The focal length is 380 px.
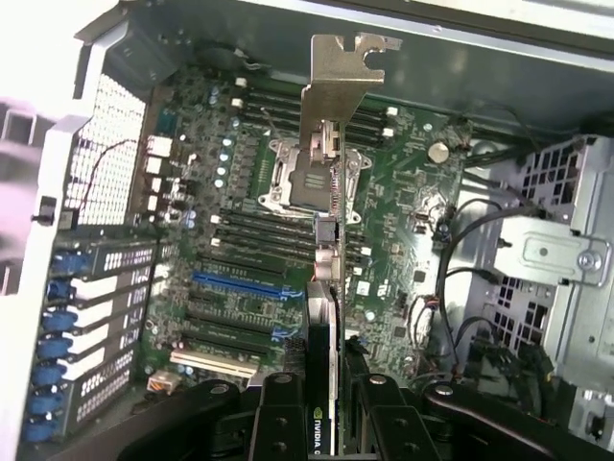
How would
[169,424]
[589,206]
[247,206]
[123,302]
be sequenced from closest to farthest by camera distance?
1. [169,424]
2. [589,206]
3. [123,302]
4. [247,206]

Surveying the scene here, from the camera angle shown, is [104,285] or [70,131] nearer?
[70,131]

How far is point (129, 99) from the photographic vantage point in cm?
31.2

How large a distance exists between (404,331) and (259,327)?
0.474ft

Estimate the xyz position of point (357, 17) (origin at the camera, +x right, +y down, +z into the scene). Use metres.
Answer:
(0.031, -0.131, 0.226)

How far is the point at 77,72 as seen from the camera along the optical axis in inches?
9.64

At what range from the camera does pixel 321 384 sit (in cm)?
13.3

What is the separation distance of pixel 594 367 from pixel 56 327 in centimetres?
40.1

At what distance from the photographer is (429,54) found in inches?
9.99

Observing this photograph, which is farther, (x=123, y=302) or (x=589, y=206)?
(x=123, y=302)

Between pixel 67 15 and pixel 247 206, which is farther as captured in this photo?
pixel 247 206

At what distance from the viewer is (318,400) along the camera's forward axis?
0.132m

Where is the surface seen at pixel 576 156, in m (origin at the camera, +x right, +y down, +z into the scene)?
(0.218, -0.064, 0.302)

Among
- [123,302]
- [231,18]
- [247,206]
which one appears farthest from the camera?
[247,206]

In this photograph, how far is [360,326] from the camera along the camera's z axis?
37.7cm

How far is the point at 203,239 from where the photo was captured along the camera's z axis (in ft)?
1.244

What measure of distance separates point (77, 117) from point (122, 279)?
0.140 meters

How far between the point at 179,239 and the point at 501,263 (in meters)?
0.294

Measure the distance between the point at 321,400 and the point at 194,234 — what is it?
0.921 feet

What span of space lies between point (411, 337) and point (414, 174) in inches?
6.38

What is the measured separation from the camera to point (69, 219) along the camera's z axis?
24.7cm

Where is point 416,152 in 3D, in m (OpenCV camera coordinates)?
(0.109, -0.082, 0.372)

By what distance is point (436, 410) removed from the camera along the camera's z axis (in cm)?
9.8
